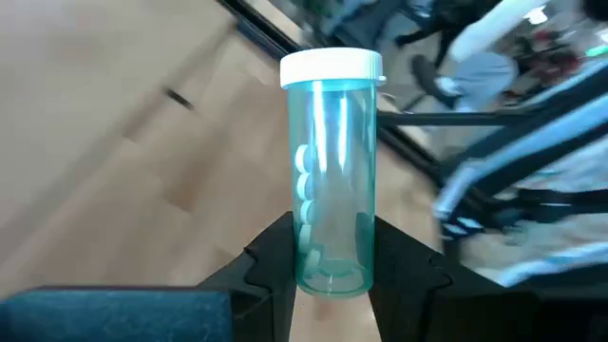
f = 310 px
Please determine how far apart point (68, 110) and point (279, 121) are.
[a] 1.269m [b] 0.670m [c] 2.402m [d] 0.354m
Answer: d
Where along the depth axis is point (279, 121), counting from the camera?
[a] 0.511m [b] 0.236m
Answer: a
Point (240, 308) is how far from the camera?
[a] 0.037m [b] 0.020m
Answer: a
Please compute the straight-line distance between point (398, 181) and point (240, 308).
[a] 1.253m [b] 2.497m [c] 0.629m
Answer: c
